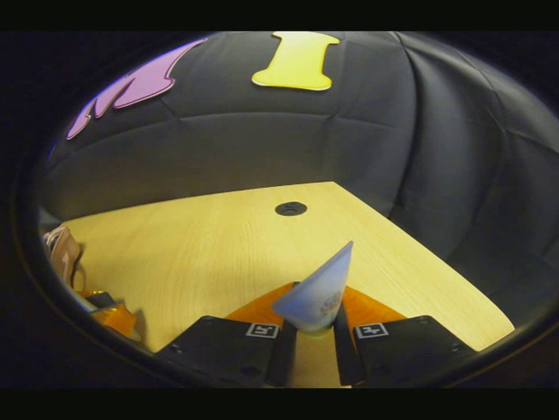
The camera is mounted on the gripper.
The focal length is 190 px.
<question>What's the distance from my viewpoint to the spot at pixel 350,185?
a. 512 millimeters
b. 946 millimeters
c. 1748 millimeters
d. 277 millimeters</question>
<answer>a</answer>
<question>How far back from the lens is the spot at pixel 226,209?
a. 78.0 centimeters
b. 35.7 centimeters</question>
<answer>b</answer>
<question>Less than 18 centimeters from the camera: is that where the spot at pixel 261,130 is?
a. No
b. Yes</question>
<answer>a</answer>
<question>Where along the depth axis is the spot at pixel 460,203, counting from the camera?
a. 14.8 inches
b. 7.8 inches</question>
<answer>a</answer>
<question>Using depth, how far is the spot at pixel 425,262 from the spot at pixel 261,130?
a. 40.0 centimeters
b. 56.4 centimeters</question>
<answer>a</answer>
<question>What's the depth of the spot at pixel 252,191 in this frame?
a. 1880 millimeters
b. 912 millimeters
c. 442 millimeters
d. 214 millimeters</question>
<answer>c</answer>
